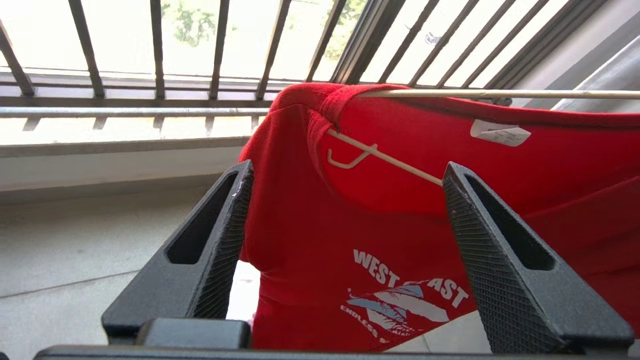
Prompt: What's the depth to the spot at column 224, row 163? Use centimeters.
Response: 99.9 cm

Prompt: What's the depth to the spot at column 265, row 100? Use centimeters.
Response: 97.2 cm

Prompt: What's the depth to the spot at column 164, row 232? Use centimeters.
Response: 96.0 cm

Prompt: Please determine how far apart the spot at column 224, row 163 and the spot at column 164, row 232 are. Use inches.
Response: 10.6 in

